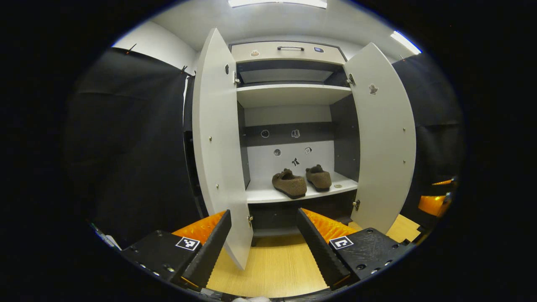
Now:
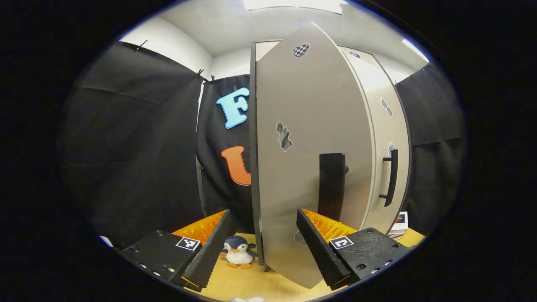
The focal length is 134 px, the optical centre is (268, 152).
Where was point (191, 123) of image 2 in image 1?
[178, 116]
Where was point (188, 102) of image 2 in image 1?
[175, 97]
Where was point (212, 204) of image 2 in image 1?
hidden
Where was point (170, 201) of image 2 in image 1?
[164, 188]
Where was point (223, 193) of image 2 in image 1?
hidden
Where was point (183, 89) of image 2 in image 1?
[169, 85]
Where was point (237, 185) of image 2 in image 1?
hidden
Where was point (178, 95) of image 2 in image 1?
[166, 91]
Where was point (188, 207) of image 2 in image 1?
[180, 193]
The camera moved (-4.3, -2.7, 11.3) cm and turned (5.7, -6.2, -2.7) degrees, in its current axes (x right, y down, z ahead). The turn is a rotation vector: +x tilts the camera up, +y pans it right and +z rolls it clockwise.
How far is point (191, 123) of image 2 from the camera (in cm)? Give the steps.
Same point in image 1: (178, 116)
Lens distortion: too large to triangulate
Depth by eye ≈ 81.7 cm
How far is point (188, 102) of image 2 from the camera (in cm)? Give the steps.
Same point in image 1: (175, 97)
Lens distortion: too large to triangulate
Depth by eye ≈ 76.6 cm
